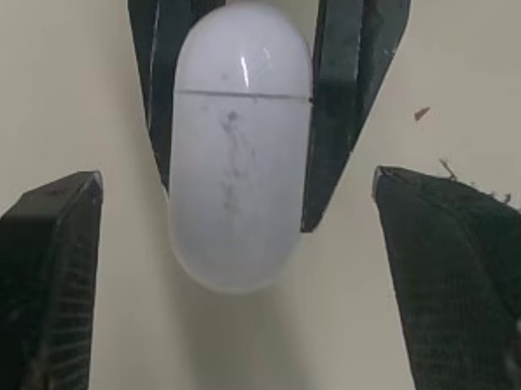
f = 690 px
Give me the width of the white earbud case near (236, 144), please.
0.7 inches.
Give me the longest visible dimension of the white earbud case near (236, 144).
1.7 inches.
Say the depth of the white earbud case near (236, 144).
3.7 inches.
